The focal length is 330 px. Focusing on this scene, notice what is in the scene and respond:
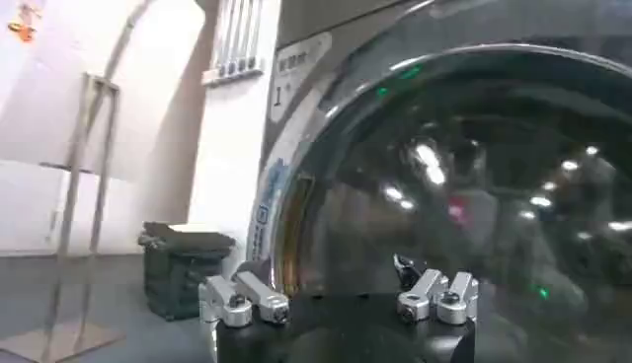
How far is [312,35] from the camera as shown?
0.499 m

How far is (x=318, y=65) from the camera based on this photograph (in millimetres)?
482

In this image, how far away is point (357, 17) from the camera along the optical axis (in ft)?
1.441

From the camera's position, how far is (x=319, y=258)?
436 millimetres
